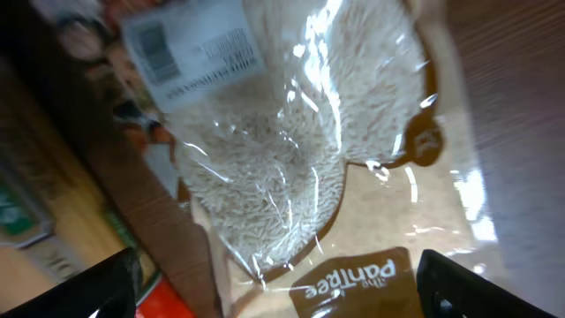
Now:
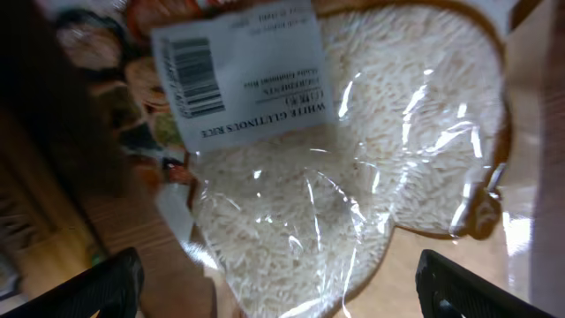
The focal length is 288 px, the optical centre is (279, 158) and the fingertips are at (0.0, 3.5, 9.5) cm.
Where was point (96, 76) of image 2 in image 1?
[90, 64]
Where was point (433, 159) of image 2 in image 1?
[365, 97]
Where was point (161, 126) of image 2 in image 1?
[140, 97]
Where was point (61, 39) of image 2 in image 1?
[62, 40]
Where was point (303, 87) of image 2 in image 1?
[235, 46]
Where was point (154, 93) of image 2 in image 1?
[130, 70]
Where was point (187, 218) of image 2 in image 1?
[172, 171]
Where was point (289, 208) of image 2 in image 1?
[249, 153]
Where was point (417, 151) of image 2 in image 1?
[349, 92]
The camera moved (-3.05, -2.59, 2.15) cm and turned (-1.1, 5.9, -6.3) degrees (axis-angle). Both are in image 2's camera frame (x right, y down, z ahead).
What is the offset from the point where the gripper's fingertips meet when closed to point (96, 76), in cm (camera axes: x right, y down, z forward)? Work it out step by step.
Match in image 1: (90, 64)
Lens distortion: small
Without the rotation = (90, 64) rotated by (1.1, -5.9, 6.3) degrees = (56, 27)
Shift in y = 27 - 76 = -49 px
Pixels from centre = 27 - 158 = -131 px
Depth = (focal length * move down - pixels from centre * move ahead) / shift = (288 * (-2.59) - (-131) * 2.15) / (-49) = (-745.92 - (-281.65)) / (-49) = -464.27 / (-49) = 9.5 cm
Right of the camera = (x - centre x) * depth / focal length = (96 - 279) * 9.5 / 288 = -6.0 cm
Down from the camera = (y - centre y) * depth / focal length = (76 - 158) * 9.5 / 288 = -2.7 cm
From the fingertips = (right, down, depth) - fingertips = (-6.0, -2.7, 9.5) - (0.0, 3.5, 9.5) = (-6.0, -6.2, 0.0) cm
Would the fingertips close on that exact spot? no
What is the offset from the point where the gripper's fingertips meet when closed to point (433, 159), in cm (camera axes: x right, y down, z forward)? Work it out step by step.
Match in image 1: (365, 97)
Lens distortion: small
Without the rotation = (365, 97) rotated by (1.1, -5.9, 6.3) degrees = (340, 101)
Shift in x = 340 - 433 = -93 px
Pixels from centre = 340 - 279 = 61 px
Depth = (focal length * move right - pixels from centre * move ahead) / shift = (288 * (-3.05) - 61 * 2.15) / (-93) = (-878.4 - 131.15) / (-93) = -1009.55 / (-93) = 10.9 cm
Right of the camera = (x - centre x) * depth / focal length = (433 - 279) * 10.9 / 288 = 5.8 cm
Down from the camera = (y - centre y) * depth / focal length = (159 - 158) * 10.9 / 288 = 0.0 cm
From the fingertips = (right, down, depth) - fingertips = (5.8, 0.0, 10.9) - (0.0, 3.5, 9.5) = (5.8, -3.5, 1.4) cm
Would the fingertips close on that exact spot? no
